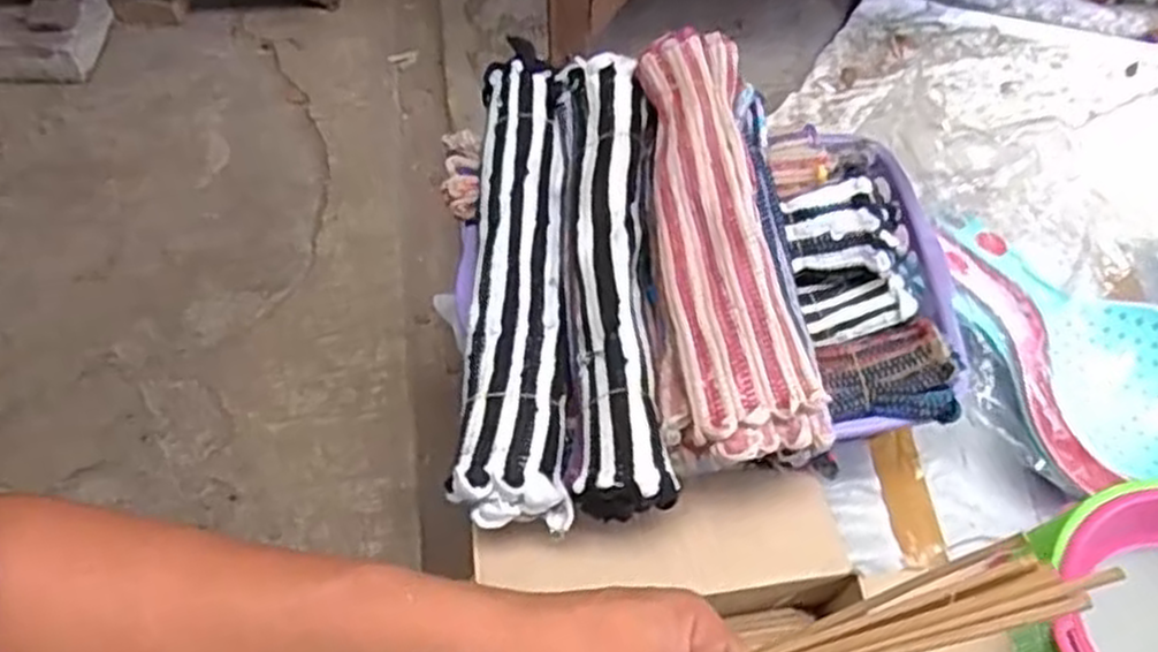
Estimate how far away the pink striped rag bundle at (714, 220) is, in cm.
71.7
